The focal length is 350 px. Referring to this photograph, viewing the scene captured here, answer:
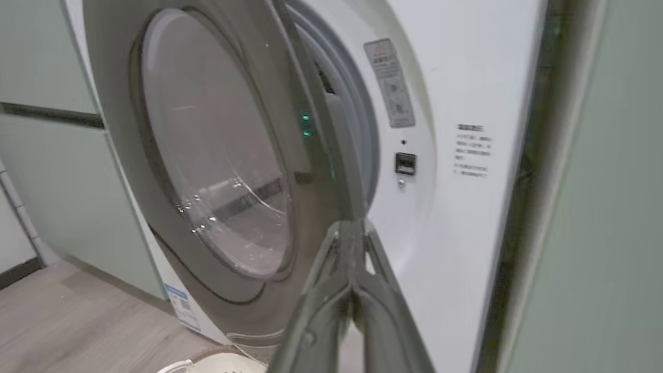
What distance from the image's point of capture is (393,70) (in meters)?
0.316

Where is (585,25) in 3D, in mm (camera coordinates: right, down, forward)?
(180, -114, 230)

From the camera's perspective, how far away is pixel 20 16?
56.9cm

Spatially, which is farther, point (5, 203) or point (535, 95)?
point (5, 203)

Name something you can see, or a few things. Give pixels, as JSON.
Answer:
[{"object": "washing machine door", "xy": [214, 131]}]

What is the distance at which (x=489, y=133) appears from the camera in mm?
283

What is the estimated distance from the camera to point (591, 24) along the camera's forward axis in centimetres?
22.6

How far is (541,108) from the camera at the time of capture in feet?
0.907

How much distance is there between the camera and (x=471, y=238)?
335 mm

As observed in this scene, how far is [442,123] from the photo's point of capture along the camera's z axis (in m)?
0.298

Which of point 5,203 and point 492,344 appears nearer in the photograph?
point 492,344

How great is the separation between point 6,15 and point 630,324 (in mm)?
986

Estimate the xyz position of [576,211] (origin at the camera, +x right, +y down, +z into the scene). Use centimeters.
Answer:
(20.8, 2.2, 28.4)

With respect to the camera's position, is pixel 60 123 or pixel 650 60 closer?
pixel 650 60

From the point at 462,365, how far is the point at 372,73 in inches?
14.02

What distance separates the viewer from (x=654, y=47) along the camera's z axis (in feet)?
0.702

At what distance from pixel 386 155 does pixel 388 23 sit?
12.8cm

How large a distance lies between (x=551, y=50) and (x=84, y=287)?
1.194 m
